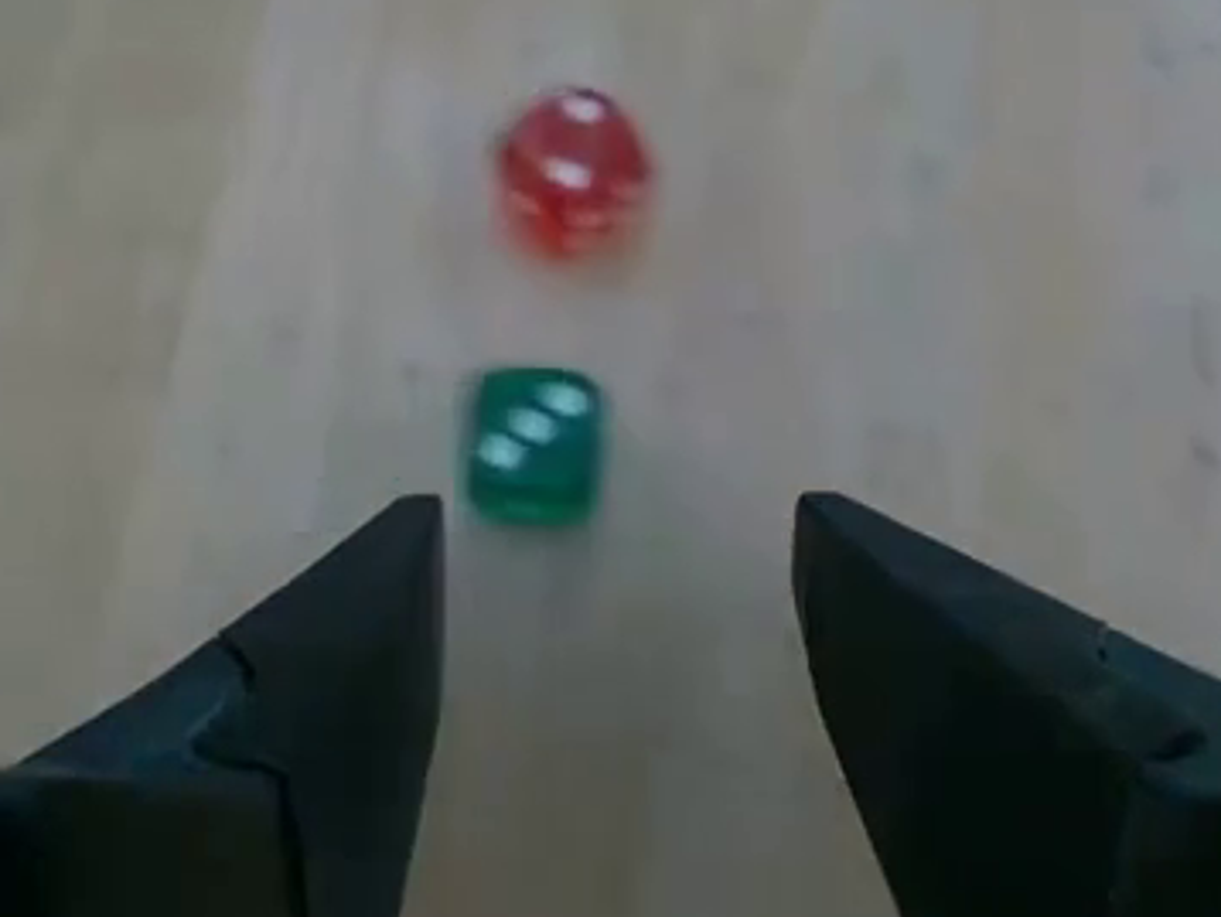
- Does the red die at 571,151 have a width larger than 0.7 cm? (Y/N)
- Y
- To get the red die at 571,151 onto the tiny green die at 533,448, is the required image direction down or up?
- Down
